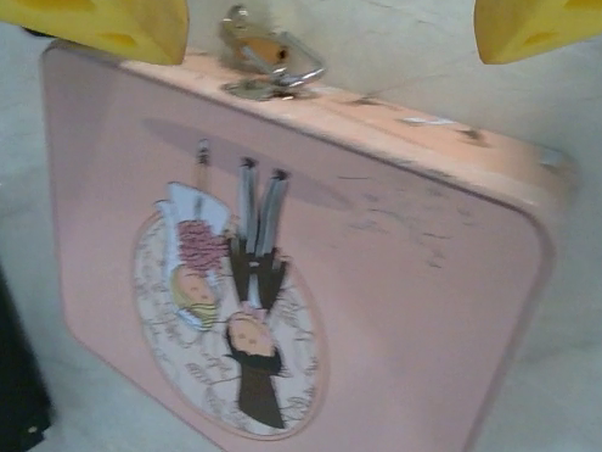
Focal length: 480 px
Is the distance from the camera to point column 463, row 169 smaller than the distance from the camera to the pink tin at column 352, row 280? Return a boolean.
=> True
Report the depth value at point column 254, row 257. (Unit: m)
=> 0.194 meters.
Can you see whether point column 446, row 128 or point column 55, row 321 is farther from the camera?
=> Point column 55, row 321.
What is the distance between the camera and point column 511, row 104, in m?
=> 0.198 meters.
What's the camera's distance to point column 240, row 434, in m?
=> 0.236 meters.
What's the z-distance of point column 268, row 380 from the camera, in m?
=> 0.212 meters.
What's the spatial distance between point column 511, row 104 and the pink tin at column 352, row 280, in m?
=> 0.106 meters.
